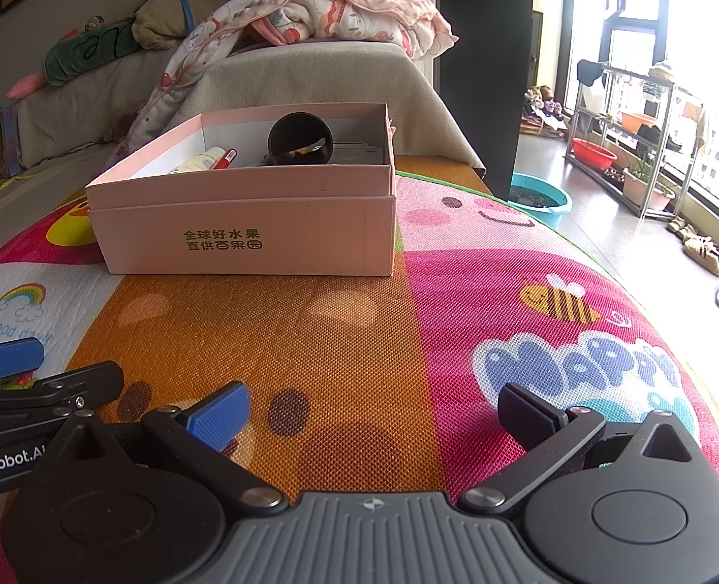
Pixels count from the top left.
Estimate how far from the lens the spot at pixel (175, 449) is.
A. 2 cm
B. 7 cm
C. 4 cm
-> B.
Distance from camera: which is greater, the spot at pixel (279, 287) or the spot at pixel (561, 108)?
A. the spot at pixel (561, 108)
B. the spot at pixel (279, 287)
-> A.
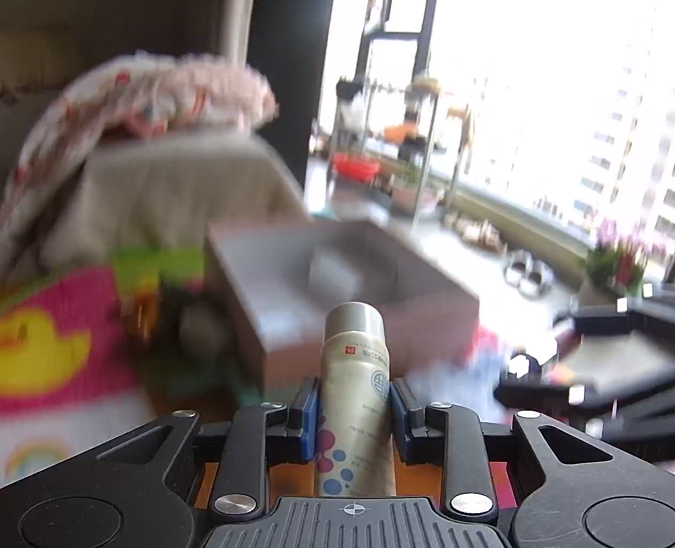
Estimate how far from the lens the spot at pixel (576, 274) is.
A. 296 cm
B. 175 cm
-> B.
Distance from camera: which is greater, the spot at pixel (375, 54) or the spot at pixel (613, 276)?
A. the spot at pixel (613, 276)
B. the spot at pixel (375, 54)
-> B.
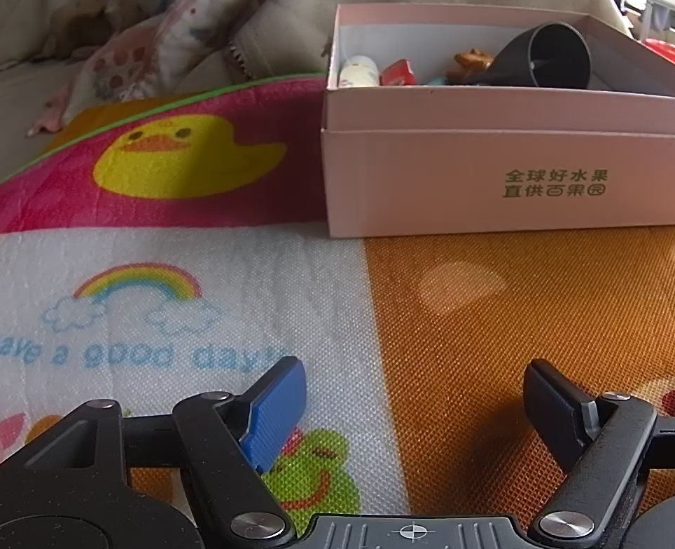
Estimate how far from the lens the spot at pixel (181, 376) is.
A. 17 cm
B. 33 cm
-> A.
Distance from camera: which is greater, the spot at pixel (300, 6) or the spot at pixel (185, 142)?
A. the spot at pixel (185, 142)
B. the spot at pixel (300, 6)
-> B.
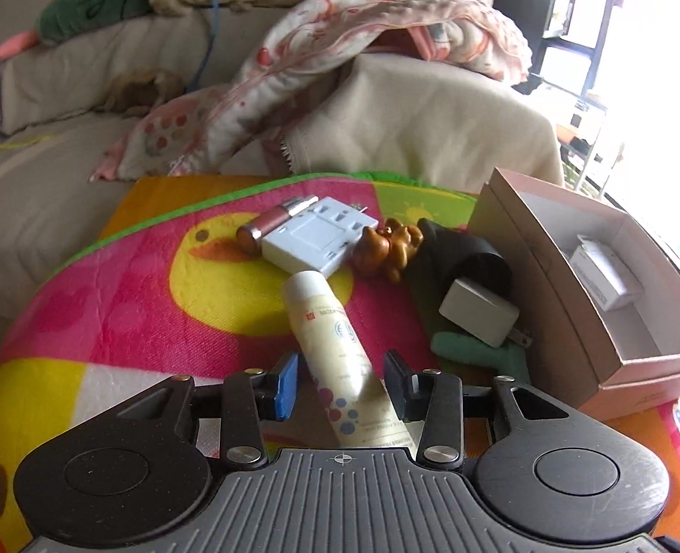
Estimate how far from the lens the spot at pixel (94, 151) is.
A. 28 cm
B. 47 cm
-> B.
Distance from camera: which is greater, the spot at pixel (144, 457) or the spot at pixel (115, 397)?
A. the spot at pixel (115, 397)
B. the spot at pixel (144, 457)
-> A.
